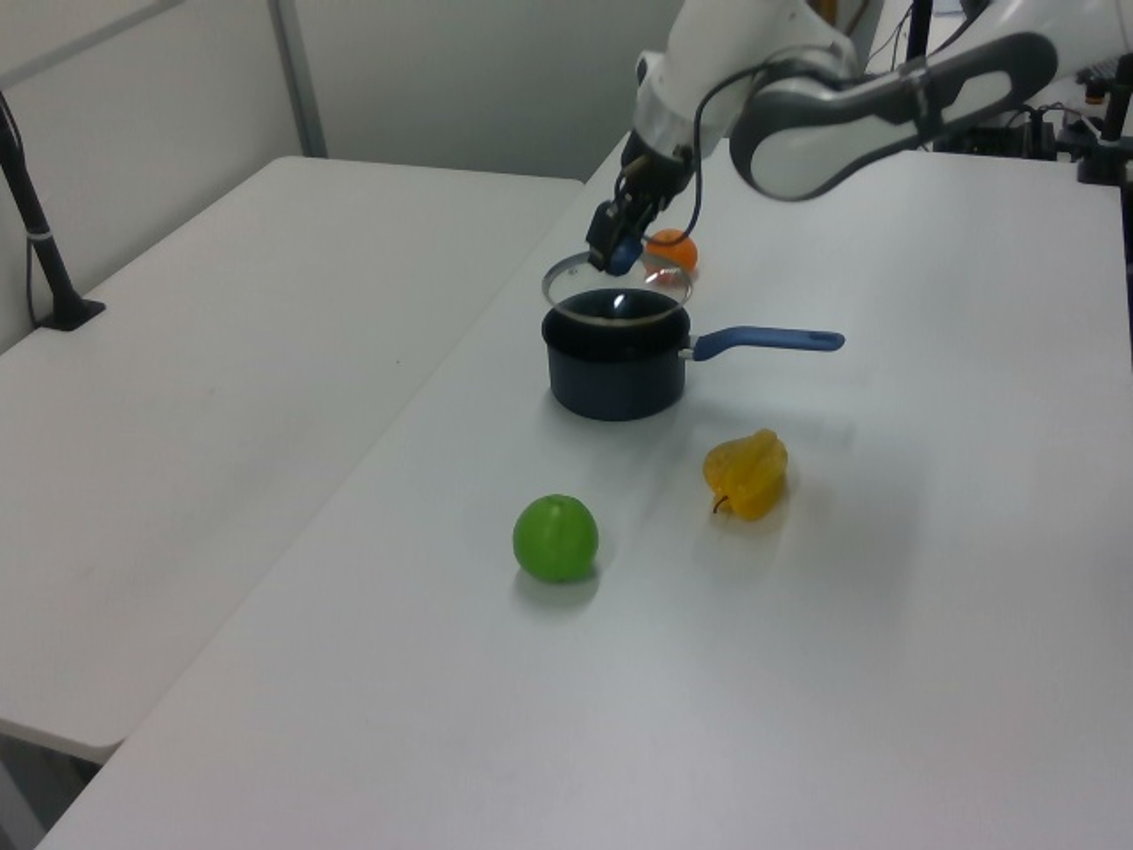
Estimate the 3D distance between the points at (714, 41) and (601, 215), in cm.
21.4
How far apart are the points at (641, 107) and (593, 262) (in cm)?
19.1
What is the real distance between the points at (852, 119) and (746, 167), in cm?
9.6
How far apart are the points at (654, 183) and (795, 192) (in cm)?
18.3
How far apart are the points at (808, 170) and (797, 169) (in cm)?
0.9
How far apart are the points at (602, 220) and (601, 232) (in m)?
0.017
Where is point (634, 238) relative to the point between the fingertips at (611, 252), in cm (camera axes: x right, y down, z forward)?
2.6, -1.7, 1.0
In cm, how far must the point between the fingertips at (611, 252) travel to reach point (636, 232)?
3.6
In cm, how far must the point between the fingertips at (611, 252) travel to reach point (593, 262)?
4.3
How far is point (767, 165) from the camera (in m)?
0.901
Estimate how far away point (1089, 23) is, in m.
0.816
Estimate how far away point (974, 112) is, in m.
0.853
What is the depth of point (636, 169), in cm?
105.8
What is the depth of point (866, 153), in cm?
88.8
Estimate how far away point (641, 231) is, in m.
1.188
